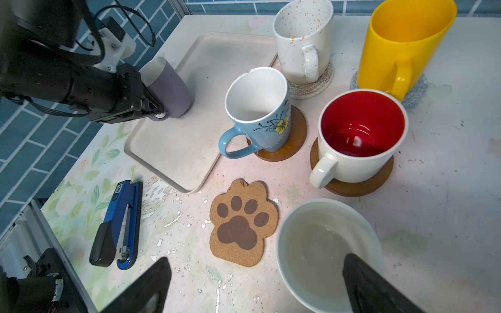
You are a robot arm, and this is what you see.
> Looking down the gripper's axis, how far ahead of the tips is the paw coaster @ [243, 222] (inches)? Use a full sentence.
Projected onto the approach axis, the distance from the fingertips to the paw coaster @ [243, 222] comes to 6.0 inches.
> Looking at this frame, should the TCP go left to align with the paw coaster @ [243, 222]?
Yes
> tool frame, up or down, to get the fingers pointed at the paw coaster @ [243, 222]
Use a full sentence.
To aim directly at the paw coaster @ [243, 222], the end effector must shift, in its own frame, down.
